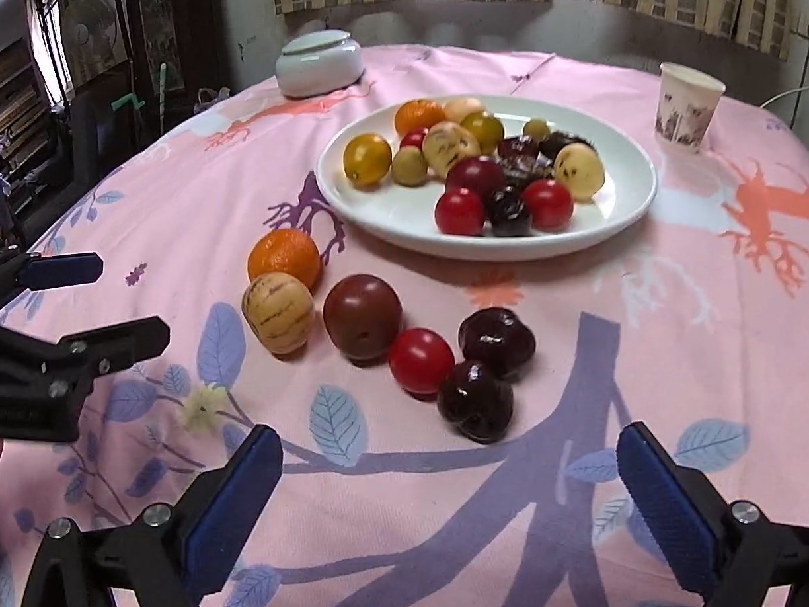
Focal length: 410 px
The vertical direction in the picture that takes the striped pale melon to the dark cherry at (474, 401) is down.
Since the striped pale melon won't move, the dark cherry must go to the left in the image to meet it.
